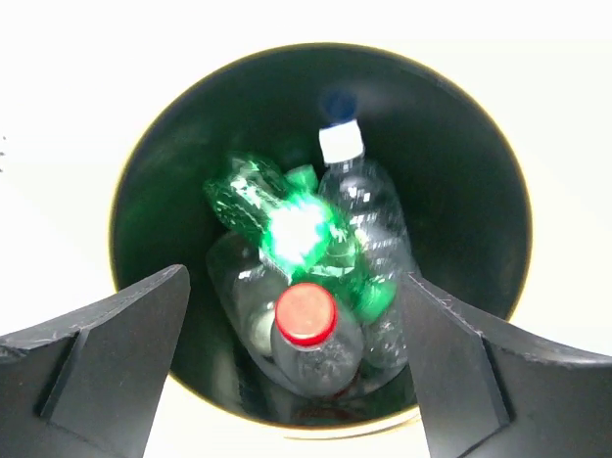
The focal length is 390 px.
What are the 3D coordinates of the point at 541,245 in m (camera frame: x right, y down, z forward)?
(0.270, 0.019, 0.437)

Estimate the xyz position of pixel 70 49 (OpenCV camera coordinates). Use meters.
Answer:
(-0.304, -0.233, 0.496)

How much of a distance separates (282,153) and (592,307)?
1.208 feet

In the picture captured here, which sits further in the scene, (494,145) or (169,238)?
(169,238)

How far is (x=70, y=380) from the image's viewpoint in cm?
7.6

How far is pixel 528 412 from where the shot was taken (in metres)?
0.061

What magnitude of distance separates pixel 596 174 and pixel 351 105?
372 millimetres

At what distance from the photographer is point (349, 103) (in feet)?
0.915

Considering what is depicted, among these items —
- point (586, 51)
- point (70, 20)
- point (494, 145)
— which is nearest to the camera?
point (494, 145)

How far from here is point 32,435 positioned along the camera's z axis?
0.068 metres

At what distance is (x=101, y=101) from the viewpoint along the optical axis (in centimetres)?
57.6

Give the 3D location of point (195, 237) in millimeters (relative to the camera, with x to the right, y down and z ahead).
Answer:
(-82, 6, 286)

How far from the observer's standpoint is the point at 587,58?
53.4 cm

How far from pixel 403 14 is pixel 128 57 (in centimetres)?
38.5

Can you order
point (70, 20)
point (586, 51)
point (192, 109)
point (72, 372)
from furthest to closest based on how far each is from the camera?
point (586, 51) > point (70, 20) > point (192, 109) > point (72, 372)

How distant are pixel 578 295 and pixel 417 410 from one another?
0.359m

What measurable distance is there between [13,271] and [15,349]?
0.531 m

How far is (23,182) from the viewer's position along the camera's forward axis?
1.775ft

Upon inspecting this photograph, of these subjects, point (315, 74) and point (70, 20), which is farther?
point (70, 20)

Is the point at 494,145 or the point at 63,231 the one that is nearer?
the point at 494,145

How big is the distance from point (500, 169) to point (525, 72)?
424 mm

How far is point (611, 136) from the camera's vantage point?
1.586 ft

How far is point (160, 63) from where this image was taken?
0.537 m
